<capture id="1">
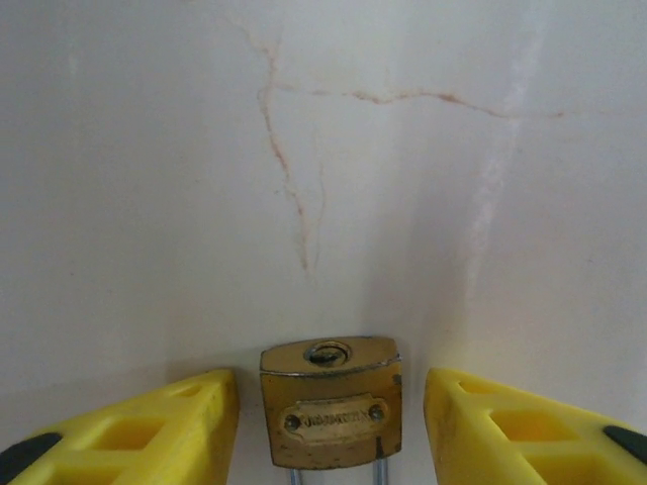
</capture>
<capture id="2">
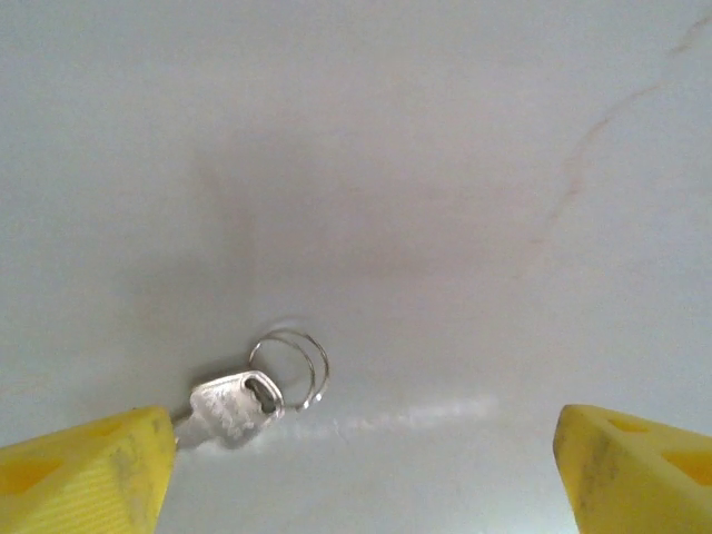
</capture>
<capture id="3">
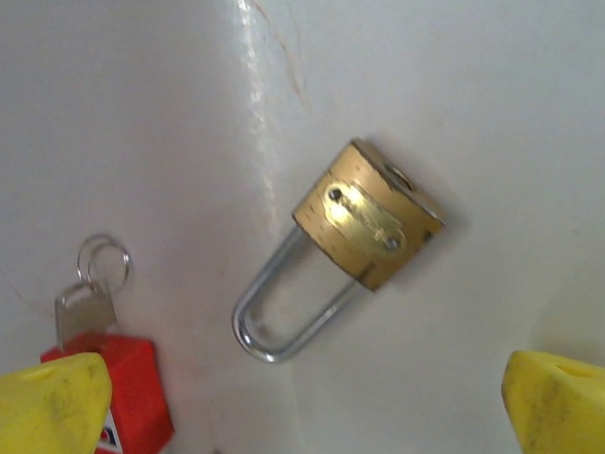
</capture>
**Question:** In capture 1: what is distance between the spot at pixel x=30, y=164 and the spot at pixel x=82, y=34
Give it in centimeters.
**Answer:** I'd say 2.6 centimeters.

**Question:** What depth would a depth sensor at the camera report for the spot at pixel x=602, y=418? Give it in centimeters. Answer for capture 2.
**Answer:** The depth is 8.2 centimeters.

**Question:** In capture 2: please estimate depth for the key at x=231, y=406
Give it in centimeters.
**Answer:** I'd say 12.2 centimeters.

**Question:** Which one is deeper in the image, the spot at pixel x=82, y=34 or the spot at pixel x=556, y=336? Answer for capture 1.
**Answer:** It would be the spot at pixel x=556, y=336.

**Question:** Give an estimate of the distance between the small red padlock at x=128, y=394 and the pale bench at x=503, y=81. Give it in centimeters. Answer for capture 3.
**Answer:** About 15.1 centimeters.

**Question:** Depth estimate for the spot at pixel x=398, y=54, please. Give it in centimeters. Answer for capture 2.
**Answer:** Around 11.3 centimeters.

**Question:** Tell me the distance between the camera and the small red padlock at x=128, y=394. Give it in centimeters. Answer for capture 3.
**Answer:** Around 14.3 centimeters.

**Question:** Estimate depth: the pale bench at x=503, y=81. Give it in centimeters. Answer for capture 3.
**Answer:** About 8.8 centimeters from the camera.

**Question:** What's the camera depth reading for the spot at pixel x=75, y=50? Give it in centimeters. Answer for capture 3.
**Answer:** Around 13.1 centimeters.

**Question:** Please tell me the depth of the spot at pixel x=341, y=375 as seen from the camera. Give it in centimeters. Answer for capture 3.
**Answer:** Estimated at 12.5 centimeters.

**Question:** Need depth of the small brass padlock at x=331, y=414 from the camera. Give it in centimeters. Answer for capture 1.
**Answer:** The small brass padlock at x=331, y=414 sits about 8.1 centimeters away.

